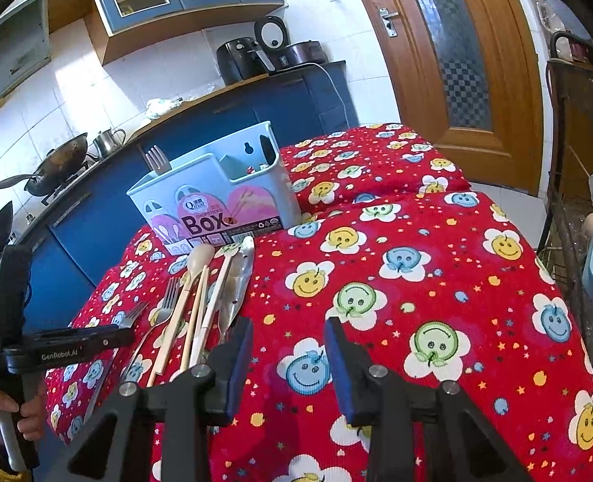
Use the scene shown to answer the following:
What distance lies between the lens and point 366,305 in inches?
6.05

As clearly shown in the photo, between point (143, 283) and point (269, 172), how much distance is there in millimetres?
218

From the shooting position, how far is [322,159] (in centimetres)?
39.9

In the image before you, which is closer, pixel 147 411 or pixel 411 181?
pixel 147 411

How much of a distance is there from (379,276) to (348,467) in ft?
0.41

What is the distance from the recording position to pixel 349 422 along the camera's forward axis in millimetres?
62

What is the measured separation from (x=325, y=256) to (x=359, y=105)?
1.50 m

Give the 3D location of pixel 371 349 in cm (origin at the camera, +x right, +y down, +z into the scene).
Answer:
(4.3, 6.0, 12.8)

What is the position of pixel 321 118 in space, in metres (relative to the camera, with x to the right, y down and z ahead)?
(0.132, -0.642, 1.203)

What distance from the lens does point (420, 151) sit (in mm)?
322

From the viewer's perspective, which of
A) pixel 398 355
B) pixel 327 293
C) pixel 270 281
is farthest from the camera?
pixel 270 281

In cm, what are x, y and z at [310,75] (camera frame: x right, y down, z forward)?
(8.0, -85.2, 108.5)

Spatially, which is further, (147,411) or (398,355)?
(398,355)

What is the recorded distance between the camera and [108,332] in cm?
17.7

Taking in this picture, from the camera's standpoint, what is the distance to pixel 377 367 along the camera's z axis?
0.08 meters

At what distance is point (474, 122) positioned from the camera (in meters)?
0.97

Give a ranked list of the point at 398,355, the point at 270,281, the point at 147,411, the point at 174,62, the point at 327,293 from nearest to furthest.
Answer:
the point at 147,411
the point at 398,355
the point at 327,293
the point at 270,281
the point at 174,62

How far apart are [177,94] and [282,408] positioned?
1465 millimetres

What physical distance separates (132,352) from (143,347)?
1.6cm

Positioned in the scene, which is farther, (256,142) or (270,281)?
(256,142)

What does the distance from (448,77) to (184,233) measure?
1.38 meters

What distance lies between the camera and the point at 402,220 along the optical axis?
0.687 feet

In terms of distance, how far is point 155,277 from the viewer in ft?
0.94
